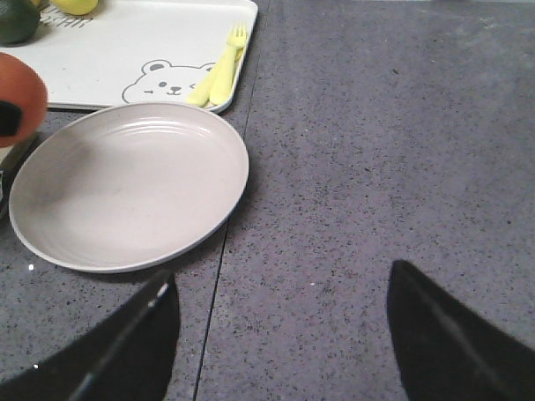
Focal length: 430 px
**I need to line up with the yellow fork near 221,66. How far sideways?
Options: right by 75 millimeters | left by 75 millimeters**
left by 75 millimeters

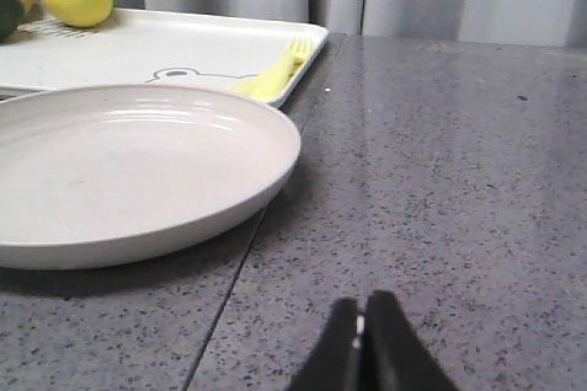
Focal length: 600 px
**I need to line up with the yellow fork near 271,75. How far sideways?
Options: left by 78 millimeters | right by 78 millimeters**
left by 78 millimeters

